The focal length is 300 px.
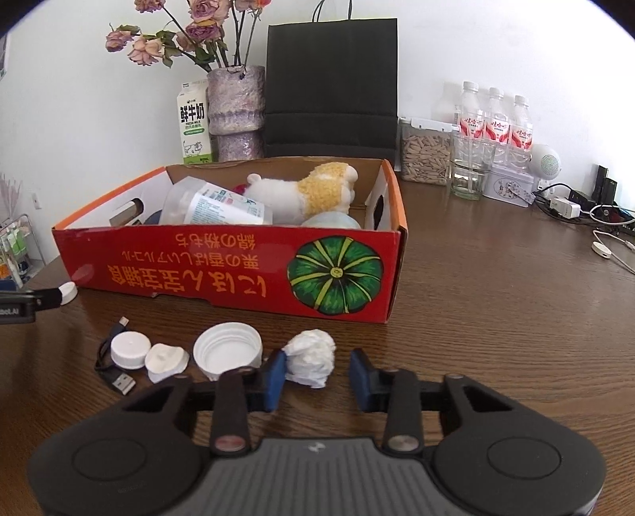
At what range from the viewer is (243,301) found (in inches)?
8.39

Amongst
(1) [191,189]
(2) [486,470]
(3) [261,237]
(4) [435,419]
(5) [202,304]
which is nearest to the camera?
(2) [486,470]

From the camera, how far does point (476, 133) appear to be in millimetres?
484

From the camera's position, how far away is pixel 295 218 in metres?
0.299

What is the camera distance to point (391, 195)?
233 millimetres

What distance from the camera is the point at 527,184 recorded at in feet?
1.437

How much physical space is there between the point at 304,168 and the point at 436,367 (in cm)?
30.4

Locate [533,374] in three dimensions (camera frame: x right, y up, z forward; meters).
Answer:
(0.150, -0.061, 0.158)

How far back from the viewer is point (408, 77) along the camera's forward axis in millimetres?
499

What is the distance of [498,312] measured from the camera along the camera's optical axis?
0.704ft

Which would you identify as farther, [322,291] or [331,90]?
[331,90]

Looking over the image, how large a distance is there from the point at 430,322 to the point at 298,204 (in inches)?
6.81

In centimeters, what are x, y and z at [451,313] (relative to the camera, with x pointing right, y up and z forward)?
(10.5, -2.1, 21.5)

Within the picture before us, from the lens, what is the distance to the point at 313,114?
49.7cm

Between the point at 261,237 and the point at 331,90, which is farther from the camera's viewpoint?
the point at 331,90

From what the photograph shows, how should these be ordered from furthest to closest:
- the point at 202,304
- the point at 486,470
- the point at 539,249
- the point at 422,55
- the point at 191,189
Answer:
the point at 422,55, the point at 539,249, the point at 202,304, the point at 191,189, the point at 486,470

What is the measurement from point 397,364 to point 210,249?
142 millimetres

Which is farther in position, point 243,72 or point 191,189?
point 243,72

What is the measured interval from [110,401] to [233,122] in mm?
560

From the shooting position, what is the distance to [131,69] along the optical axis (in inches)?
22.21

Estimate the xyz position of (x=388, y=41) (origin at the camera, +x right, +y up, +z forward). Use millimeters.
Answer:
(124, 435, 377)

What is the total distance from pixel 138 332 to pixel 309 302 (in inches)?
5.34

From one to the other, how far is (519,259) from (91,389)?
1.410 ft
